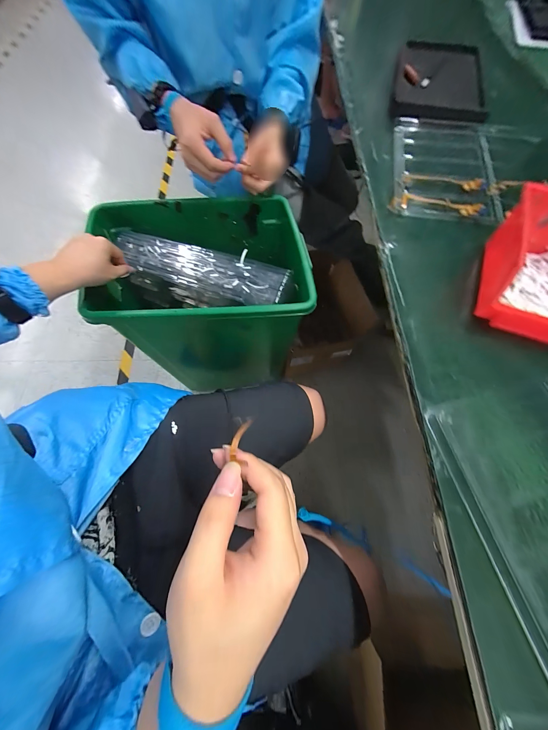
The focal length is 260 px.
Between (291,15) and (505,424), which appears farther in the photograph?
(291,15)

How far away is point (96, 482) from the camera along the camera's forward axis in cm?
28.7

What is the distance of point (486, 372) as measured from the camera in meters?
0.271

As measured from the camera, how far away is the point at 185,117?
449mm

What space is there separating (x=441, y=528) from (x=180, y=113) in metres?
0.705

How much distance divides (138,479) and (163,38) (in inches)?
32.14

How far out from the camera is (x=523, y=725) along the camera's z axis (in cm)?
17.5

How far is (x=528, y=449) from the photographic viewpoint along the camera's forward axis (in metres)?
0.243

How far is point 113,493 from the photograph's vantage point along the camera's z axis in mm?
311

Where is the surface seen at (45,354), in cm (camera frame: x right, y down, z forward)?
(-94.7, -4.5, 105.7)

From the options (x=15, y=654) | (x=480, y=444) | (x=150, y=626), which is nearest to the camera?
(x=15, y=654)

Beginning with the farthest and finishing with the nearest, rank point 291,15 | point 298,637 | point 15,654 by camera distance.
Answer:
point 291,15, point 298,637, point 15,654

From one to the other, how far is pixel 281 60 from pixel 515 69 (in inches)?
19.81

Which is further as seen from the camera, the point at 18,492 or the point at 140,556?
the point at 140,556

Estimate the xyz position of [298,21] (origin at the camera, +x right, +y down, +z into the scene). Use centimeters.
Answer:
(5.3, -75.7, 56.3)

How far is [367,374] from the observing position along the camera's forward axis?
99.1 centimetres

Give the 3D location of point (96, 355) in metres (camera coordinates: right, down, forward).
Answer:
(-0.752, -0.041, 1.081)

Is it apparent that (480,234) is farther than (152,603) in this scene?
Yes

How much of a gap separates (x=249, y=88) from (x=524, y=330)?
0.727m

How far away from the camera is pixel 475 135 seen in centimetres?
42.2

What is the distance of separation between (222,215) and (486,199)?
498mm

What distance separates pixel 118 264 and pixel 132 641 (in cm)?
54.4

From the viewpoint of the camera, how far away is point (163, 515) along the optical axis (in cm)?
34.2
